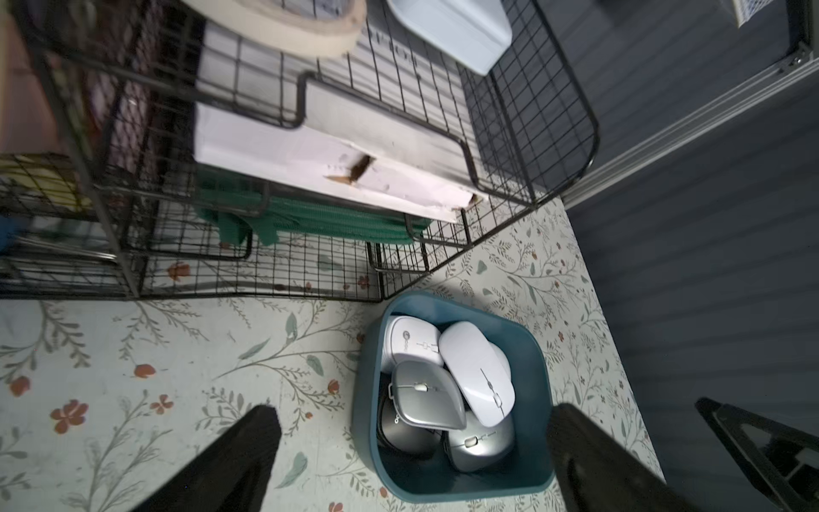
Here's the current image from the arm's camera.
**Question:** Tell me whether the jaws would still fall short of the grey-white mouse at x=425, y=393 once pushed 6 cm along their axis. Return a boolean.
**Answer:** true

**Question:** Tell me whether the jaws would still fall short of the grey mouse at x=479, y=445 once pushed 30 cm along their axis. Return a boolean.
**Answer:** false

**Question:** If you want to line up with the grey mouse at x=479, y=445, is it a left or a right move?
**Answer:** right

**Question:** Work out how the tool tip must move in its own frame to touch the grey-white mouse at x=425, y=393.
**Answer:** right by 17 mm, down by 150 mm, forward by 129 mm

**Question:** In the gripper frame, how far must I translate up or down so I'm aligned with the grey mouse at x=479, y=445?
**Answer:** down by 228 mm

